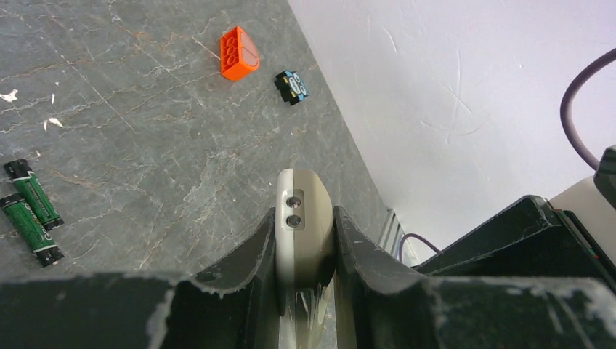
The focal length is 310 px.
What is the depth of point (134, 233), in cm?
22.2
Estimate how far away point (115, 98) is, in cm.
24.8
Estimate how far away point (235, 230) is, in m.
0.309
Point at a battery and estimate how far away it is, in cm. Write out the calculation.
Position in the image: (14, 205)
Endpoints: (7, 196), (56, 263)
Apparent size = √((56 − 7)² + (263 − 196)²) = 83 px
Actual size ≈ 4.3 cm
Distance = focal length × actual size ÷ apparent size = 310 × 4.3 ÷ 83 = 16.1 cm
